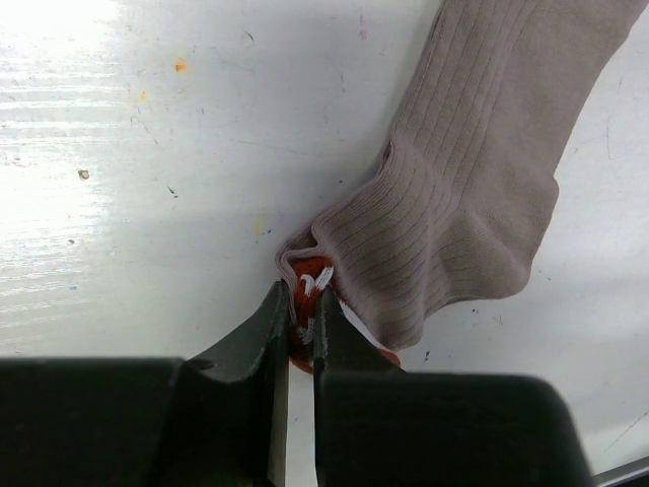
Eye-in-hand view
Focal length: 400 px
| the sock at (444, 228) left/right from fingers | right by 57 millimeters |
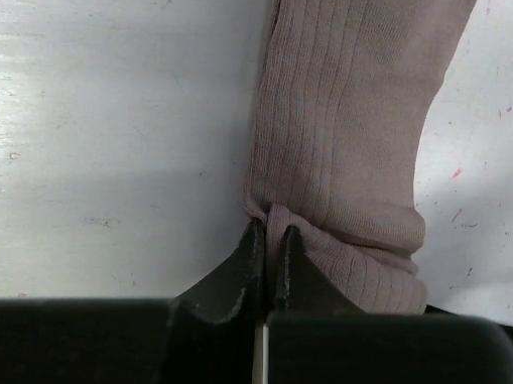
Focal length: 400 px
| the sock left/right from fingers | right by 32 millimeters |
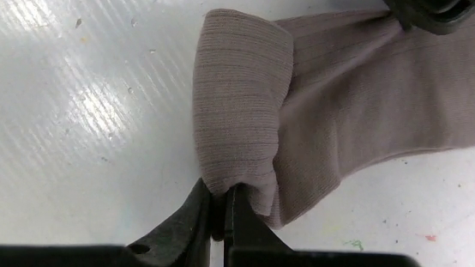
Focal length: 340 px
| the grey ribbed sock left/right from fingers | right by 39 millimeters |
